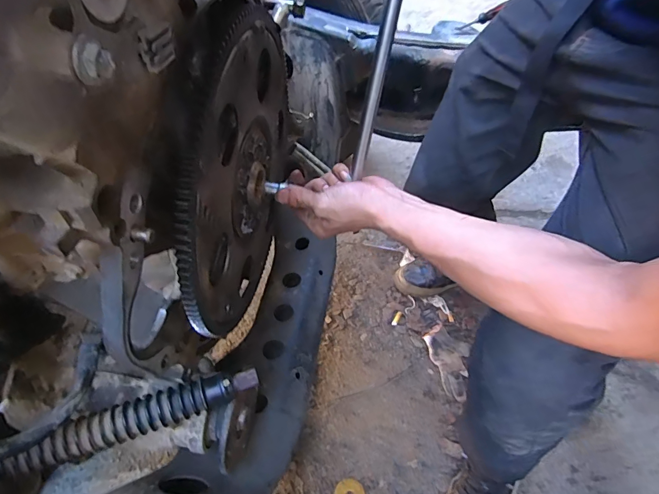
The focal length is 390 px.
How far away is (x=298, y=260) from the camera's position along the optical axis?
0.681 meters

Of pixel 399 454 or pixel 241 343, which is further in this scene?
pixel 399 454

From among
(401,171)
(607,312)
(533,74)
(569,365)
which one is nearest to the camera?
(607,312)

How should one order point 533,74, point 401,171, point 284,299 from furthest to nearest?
point 401,171, point 284,299, point 533,74

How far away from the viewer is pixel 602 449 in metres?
0.803

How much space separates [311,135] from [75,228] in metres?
0.528

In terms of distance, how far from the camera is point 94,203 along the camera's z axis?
202 mm

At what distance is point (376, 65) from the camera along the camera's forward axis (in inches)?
15.32

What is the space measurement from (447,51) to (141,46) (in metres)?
0.641

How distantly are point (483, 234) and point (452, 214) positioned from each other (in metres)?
0.041

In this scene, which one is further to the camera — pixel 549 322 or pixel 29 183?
pixel 549 322

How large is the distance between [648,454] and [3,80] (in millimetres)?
1100

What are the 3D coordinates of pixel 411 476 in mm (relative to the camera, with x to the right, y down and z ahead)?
(162, 456, 779)

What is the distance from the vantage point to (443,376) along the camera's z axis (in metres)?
0.899

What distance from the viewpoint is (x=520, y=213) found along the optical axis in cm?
124.3

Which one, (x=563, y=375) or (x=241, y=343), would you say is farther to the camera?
(x=241, y=343)

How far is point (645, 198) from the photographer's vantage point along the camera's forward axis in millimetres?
348

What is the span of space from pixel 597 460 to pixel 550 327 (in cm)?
70.2

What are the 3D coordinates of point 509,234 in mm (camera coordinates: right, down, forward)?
(159, -11, 351)

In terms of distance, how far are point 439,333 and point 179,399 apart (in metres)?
0.713

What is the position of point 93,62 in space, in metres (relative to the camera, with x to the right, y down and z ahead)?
(-0.088, -0.068, 0.146)

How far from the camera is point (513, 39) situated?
50.8cm

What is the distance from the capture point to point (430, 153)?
631 mm
